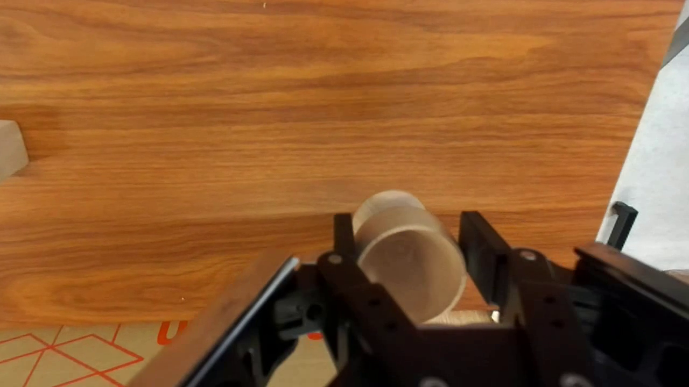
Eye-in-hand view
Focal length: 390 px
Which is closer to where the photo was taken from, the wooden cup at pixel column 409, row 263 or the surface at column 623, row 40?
The wooden cup at pixel column 409, row 263
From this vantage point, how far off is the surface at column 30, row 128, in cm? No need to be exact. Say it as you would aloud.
Twenty-five centimetres
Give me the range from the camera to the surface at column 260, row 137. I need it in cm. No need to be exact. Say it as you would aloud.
Twenty-six centimetres
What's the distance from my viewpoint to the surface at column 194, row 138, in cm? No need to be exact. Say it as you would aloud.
Twenty-five centimetres
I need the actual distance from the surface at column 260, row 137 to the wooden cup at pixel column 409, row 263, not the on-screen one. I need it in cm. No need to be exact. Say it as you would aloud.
Fourteen centimetres
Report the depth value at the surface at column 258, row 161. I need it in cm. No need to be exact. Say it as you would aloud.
Twenty-six centimetres
